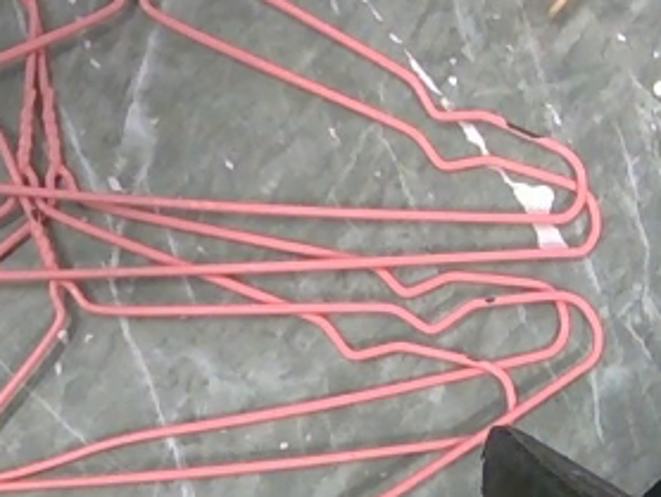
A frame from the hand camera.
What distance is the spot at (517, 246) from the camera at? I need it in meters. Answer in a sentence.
Its depth is about 0.416 m.
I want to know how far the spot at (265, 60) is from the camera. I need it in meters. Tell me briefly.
About 0.407 m from the camera.
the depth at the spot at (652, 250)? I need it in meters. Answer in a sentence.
The spot at (652, 250) sits about 0.426 m away.
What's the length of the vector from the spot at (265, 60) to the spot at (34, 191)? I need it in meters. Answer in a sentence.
It comes to 0.113 m.
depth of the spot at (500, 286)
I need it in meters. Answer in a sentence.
That's 0.412 m.
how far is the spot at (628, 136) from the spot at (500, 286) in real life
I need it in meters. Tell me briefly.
Just about 0.091 m.
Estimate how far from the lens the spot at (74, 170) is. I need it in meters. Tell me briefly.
Somewhere near 0.388 m.
